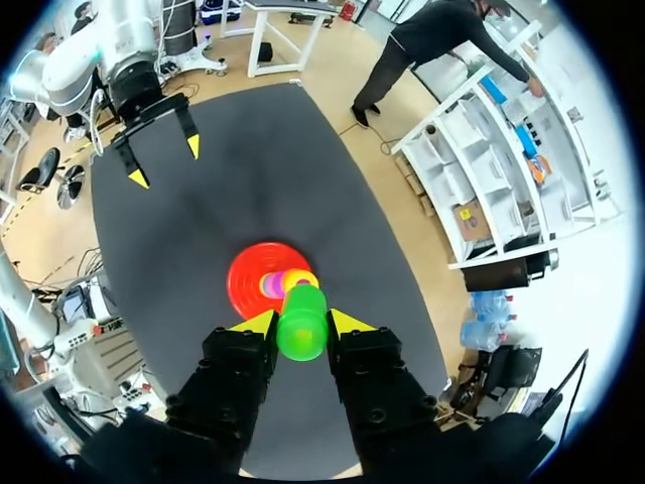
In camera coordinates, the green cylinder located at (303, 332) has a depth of 4 in.
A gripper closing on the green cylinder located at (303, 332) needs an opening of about 1 in.
